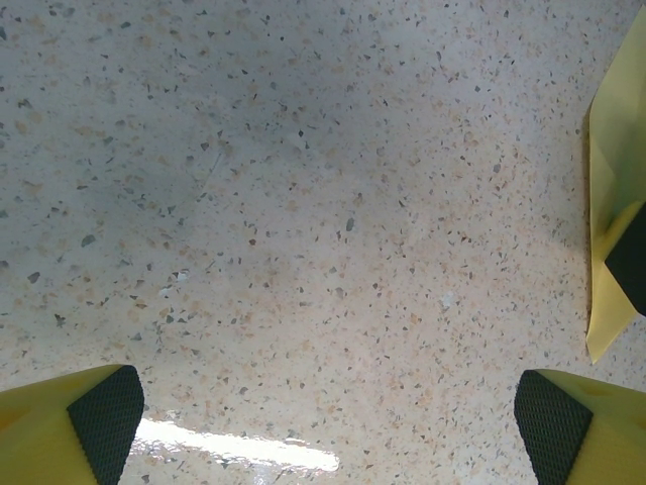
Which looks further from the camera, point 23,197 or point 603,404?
point 23,197

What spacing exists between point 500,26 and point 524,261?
0.383 feet

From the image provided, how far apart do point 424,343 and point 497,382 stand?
0.182 ft

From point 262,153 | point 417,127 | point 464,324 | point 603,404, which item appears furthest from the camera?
point 464,324

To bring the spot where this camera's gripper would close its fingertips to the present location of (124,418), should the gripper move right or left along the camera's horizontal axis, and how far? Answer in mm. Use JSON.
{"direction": "left", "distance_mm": 46}

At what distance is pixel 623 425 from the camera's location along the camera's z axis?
64mm

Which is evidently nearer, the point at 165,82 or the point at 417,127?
the point at 165,82

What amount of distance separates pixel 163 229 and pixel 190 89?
4.9cm

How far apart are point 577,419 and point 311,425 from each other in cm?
11.5

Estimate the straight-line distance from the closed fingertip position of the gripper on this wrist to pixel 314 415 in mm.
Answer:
81

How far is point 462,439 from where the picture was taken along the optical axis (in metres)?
0.20

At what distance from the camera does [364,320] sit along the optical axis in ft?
0.56

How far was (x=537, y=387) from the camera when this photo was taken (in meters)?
0.08

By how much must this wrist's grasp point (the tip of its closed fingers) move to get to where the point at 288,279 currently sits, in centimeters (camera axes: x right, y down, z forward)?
(-1.5, -2.0, 6.2)

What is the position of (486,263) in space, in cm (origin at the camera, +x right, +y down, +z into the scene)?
(8.1, 1.1, 19.5)

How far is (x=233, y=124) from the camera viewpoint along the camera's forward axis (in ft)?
0.47

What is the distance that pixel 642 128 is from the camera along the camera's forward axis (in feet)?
0.78

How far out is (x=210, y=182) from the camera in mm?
140

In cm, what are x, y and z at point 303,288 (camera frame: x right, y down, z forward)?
(-0.8, 1.9, 15.8)

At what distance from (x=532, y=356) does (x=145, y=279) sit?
20.0cm

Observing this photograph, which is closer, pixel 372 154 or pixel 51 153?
pixel 51 153

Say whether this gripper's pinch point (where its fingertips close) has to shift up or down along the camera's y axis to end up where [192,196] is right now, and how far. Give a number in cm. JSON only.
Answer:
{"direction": "up", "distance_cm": 5.0}

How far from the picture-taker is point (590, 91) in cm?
21.6

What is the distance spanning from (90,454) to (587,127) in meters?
0.26

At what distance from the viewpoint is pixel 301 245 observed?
0.16 meters

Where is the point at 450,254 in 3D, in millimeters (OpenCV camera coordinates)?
(60, 6, 186)

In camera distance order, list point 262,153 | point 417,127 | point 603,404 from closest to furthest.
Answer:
point 603,404, point 262,153, point 417,127
